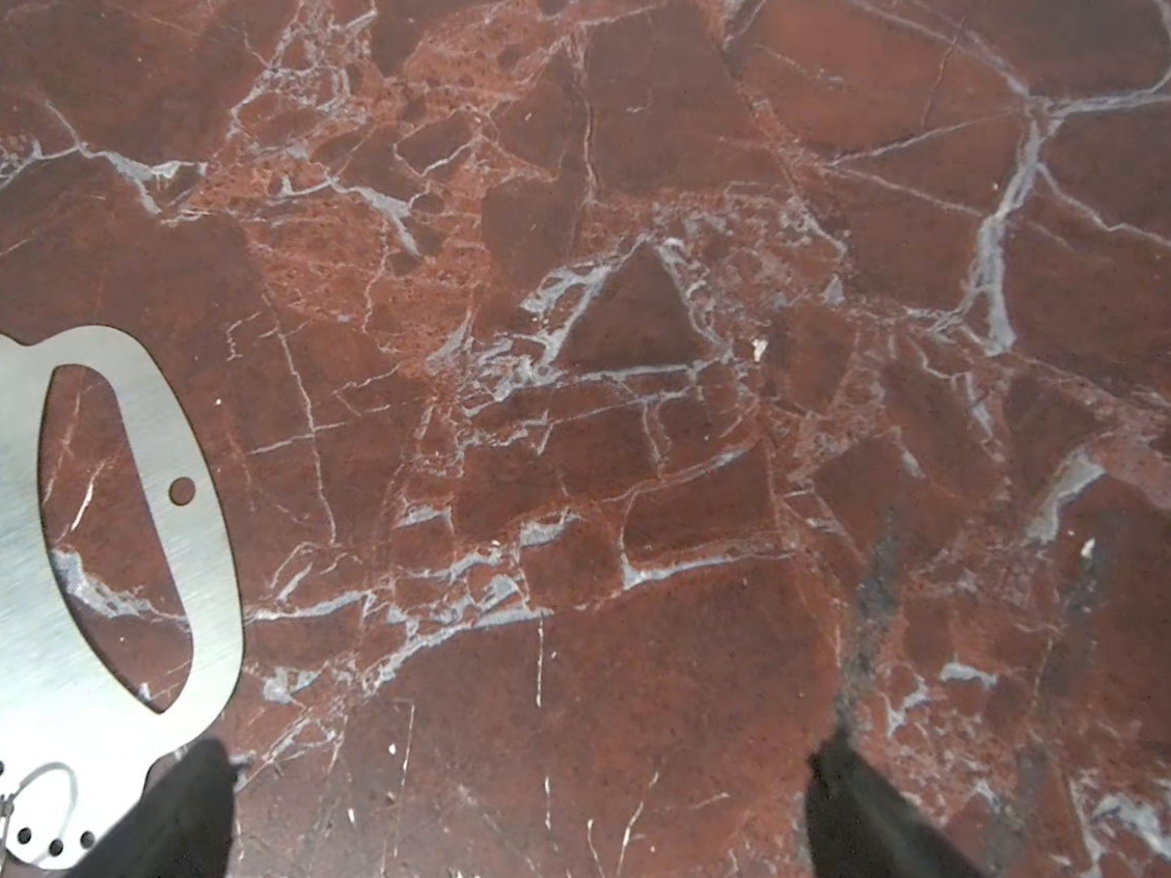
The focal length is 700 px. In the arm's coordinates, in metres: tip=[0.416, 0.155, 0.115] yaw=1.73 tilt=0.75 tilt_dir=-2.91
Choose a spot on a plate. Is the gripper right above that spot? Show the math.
Plate: at (3, 521)
Spot straight below the gripper: (527, 676)
Gap right in the image: about -0.157 m
Gap up in the image: about 0.041 m
Image right, in the arm's axes = (cos(yaw), sin(yaw)) = (cos(1.73), sin(1.73)) = (-0.159, 0.987)
Image up, in the arm's axes = (-sin(yaw), cos(yaw)) = (-0.987, -0.159)
Move = gap right * image right + gap up * image up = -0.157 * (-0.159, 0.987) + 0.041 * (-0.987, -0.159) = (-0.016, -0.161) m
Goal = tip + move = (0.416, 0.155) + (-0.016, -0.161) = (0.400, -0.006) m
Length of the move = sqrt((-0.016)^2 + (-0.161)^2) = 0.162 m
Lined up (within 0.02 m)? 0.162 >= 0.02, so no
